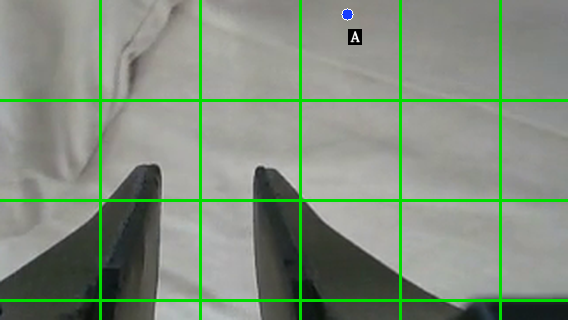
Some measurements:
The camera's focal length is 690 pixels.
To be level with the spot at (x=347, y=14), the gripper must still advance 5.8 cm.
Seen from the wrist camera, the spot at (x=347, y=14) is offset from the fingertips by 3.9 cm to the right.
